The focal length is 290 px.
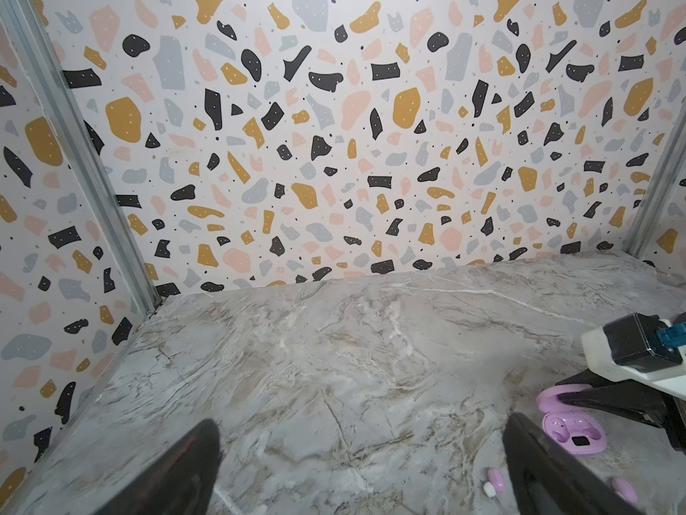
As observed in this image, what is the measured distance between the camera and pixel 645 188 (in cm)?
66.3

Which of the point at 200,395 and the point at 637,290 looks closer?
the point at 200,395

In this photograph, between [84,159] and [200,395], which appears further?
[84,159]

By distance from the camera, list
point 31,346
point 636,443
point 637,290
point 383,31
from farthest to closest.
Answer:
point 637,290 > point 383,31 > point 31,346 > point 636,443

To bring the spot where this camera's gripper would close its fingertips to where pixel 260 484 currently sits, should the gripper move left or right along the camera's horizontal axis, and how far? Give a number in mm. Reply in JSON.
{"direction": "left", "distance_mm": 95}

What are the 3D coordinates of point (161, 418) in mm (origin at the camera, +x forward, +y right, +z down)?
(396, -244, 204)

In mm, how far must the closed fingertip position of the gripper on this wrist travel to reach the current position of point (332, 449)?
296

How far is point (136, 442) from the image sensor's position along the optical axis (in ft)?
1.209

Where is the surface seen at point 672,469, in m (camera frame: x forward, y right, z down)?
(0.283, 0.364, 0.217)

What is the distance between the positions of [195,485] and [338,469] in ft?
0.964

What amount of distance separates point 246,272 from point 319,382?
341 mm

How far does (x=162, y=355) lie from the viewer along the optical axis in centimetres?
50.0

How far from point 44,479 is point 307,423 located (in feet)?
0.988

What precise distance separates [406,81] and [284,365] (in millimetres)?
519

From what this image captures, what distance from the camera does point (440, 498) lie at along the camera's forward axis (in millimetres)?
284

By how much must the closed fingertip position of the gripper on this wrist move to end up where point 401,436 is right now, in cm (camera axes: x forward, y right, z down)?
(25.2, 6.9, 15.3)

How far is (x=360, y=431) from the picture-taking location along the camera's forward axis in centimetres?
35.3

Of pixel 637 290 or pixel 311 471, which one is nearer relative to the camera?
pixel 311 471

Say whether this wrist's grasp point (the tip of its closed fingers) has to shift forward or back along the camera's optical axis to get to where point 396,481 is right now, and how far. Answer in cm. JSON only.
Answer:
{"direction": "forward", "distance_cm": 21.0}

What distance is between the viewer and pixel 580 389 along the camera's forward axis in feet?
0.897

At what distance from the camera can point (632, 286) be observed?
0.565m

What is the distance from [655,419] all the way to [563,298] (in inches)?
14.38

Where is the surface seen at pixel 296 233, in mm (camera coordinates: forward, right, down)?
(647, -101, -47)

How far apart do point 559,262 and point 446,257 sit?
0.271 meters

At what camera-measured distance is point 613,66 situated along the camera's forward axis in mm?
554

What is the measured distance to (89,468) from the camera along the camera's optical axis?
0.346 metres

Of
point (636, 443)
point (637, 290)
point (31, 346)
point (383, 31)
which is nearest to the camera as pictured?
point (636, 443)
